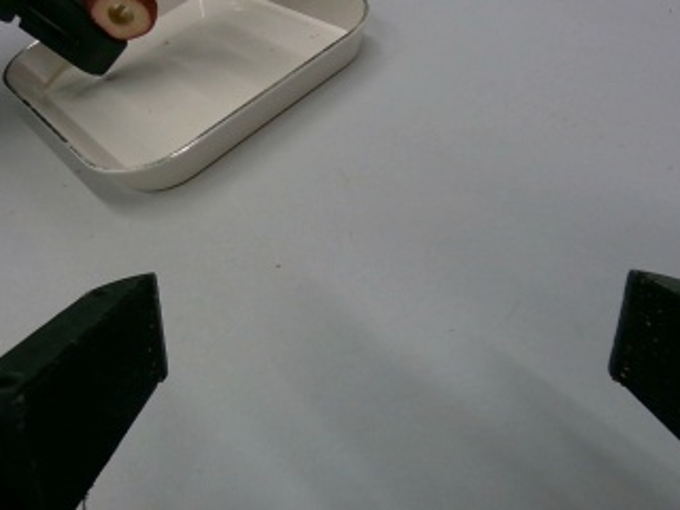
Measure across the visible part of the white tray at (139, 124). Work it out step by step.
Actual span ≈ 16.4 cm
Opposite edges: (40, 133), (360, 41)
Span in the image = sqrt((360 - 40)^2 + (133 - 41)^2) = 333 px
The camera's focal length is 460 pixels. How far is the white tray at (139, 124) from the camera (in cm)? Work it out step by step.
Depth = focal length * actual span / span in the image = 460 * 16.4 / 333 = 22.7 cm
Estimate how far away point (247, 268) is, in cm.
16.0
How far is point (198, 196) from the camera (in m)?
0.18
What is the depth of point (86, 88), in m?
0.24
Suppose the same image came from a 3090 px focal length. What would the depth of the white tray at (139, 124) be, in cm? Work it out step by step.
Depth = focal length * actual span / span in the image = 3090 * 16.4 / 333 = 152.2 cm
